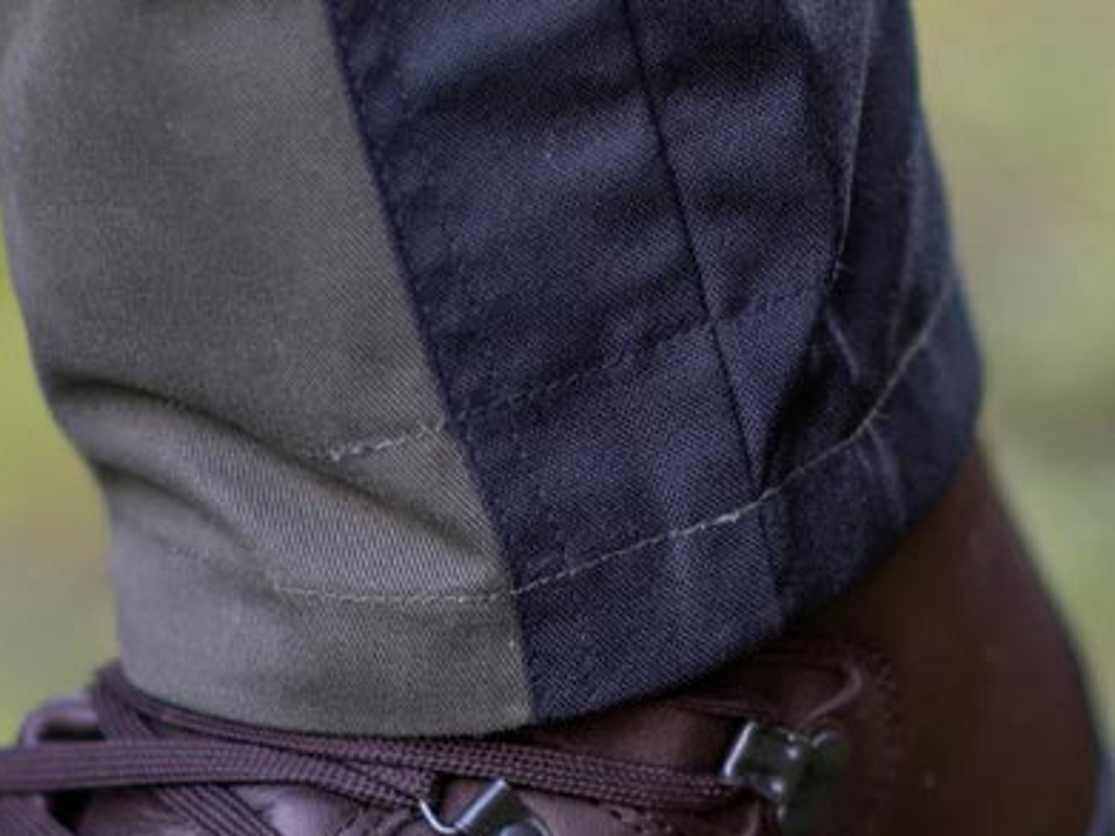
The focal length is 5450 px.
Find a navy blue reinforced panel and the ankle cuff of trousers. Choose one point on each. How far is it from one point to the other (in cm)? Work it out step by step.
Navy blue reinforced panel: at (631, 67), depth: about 76.2 cm
Ankle cuff of trousers: at (566, 606), depth: about 77.9 cm
Gap across the image: about 7.6 cm
Depth gap = 77.9 - 76.2 = 1.7 cm
Straight-line distance = sqrt(gap across the image^2 + depth gap^2) = sqrt(7.6^2 + 1.7^2) = 7.8 cm
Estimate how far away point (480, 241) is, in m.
0.760
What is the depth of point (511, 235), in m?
0.761
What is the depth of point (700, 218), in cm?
77.1
